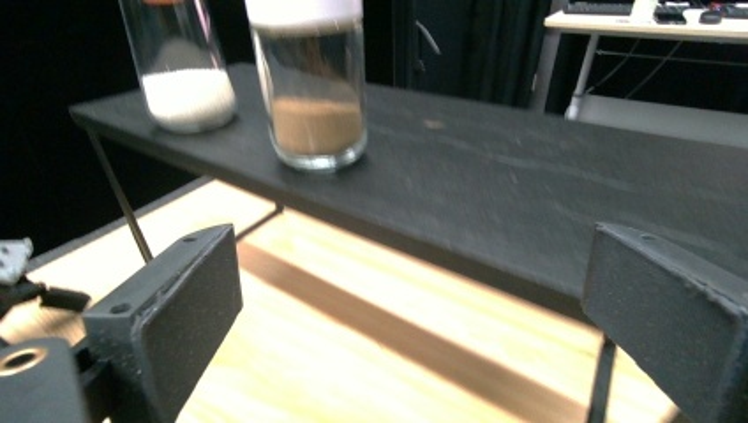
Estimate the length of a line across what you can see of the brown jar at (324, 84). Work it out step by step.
Physical span ≈ 5.6 cm
Edges: (262, 87), (363, 83)
Apparent span = √((363 − 262)² + (87 − 83)²) = 101 px
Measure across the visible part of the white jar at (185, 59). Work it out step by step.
Physical span ≈ 6.2 cm
Edges: (136, 73), (219, 50)
Apparent span = √((219 − 136)² + (73 − 50)²) = 86 px
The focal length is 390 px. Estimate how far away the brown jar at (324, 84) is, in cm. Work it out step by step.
Distance = focal length × physical span ÷ apparent span = 390 × 5.6 ÷ 101 = 21.6 cm
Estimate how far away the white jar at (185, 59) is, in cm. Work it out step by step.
Distance = focal length × physical span ÷ apparent span = 390 × 6.2 ÷ 86 = 28.1 cm
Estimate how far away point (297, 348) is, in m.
0.364
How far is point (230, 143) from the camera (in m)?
0.268
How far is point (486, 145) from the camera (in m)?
0.266
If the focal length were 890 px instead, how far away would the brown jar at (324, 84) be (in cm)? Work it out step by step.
Distance = focal length × physical span ÷ apparent span = 890 × 5.6 ÷ 101 = 49.3 cm
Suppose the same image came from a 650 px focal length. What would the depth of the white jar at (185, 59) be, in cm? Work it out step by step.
Distance = focal length × physical span ÷ apparent span = 650 × 6.2 ÷ 86 = 46.9 cm
